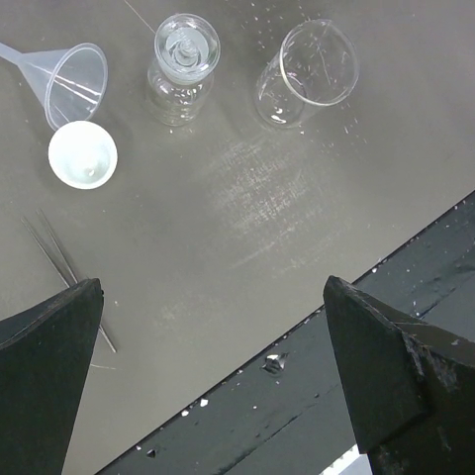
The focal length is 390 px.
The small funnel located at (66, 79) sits 21.2 centimeters from the gripper's fingertips.
